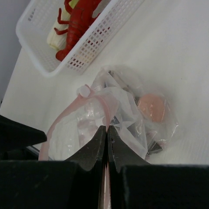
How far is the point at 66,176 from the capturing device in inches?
1.27

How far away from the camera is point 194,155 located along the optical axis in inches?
11.63

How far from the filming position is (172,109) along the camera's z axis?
331 millimetres

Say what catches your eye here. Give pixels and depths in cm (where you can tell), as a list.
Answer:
- white basket [93,48]: 41.7 cm
- bag [122,98]

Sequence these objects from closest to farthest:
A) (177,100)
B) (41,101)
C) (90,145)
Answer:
1. (90,145)
2. (177,100)
3. (41,101)

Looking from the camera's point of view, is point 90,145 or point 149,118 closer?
point 90,145

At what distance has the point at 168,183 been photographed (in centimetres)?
3.1

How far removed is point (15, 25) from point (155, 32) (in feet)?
1.93

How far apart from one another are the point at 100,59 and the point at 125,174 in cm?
43.7

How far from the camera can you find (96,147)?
0.09 m

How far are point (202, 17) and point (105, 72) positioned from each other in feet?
0.77

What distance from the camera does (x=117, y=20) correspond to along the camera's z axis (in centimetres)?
39.7

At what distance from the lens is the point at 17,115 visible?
1.928 feet

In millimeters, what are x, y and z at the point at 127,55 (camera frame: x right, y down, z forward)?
(55, -119, 411)

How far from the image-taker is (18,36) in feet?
1.57

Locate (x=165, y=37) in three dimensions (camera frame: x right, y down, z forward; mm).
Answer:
(134, -148, 369)

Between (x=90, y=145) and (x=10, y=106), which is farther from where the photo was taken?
(x=10, y=106)

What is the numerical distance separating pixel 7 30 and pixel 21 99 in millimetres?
298
